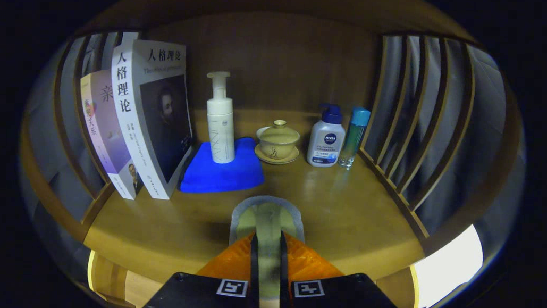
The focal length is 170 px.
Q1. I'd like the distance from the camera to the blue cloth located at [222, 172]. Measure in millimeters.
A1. 263 millimetres.

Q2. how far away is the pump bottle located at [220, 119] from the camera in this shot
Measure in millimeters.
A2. 261 millimetres.

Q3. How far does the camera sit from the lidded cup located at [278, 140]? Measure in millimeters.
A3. 298 millimetres.

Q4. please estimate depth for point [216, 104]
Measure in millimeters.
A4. 249 millimetres.

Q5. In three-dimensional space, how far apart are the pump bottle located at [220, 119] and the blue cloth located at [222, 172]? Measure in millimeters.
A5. 96 millimetres.

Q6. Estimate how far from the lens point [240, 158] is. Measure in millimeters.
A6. 305 millimetres.

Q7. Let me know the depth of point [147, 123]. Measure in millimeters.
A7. 174 millimetres.

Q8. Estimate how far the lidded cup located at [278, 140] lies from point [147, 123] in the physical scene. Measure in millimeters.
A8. 208 millimetres.

